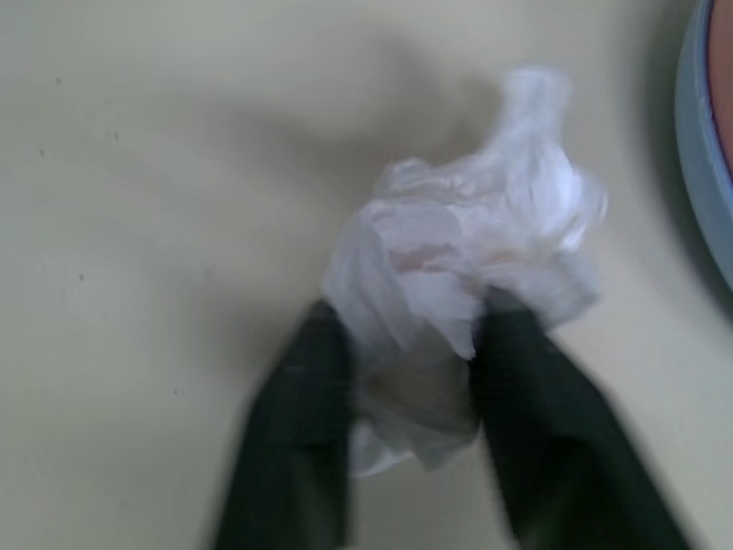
The distance from the camera to the crumpled white wad at <471, 268> comes out to 8.2 centimeters.
The camera is separated from the spot at <475, 363> by 7.7 centimeters.
The camera is separated from the spot at <530, 290> by 8.6 centimeters.
